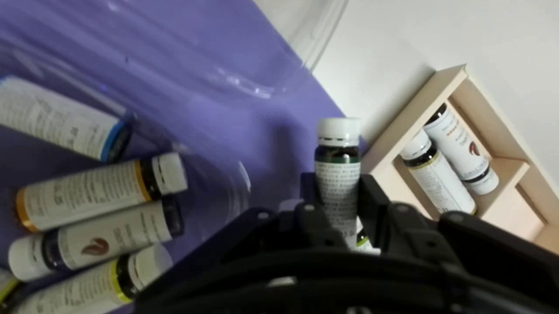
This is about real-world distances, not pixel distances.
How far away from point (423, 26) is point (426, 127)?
0.251ft

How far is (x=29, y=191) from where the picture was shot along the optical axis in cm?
15.4

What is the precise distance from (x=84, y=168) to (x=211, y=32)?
4.17 inches

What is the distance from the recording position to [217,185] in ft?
0.648

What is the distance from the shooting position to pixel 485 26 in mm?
248

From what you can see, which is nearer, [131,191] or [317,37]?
[131,191]

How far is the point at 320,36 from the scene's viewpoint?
0.211 m

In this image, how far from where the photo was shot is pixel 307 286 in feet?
0.267

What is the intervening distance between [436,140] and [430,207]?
0.184 feet

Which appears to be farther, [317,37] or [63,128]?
[317,37]

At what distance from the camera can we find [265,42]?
0.201 m

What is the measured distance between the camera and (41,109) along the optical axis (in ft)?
0.481

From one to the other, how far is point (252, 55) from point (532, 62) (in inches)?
9.28

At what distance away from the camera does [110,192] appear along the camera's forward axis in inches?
6.12

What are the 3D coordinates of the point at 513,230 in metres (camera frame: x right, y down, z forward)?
(0.192, 0.059, 0.265)

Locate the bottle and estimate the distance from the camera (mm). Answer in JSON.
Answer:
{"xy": [336, 187], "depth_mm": 153}

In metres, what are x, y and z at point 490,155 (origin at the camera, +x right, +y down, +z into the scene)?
(0.162, -0.003, 0.247)

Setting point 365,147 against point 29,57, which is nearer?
point 29,57
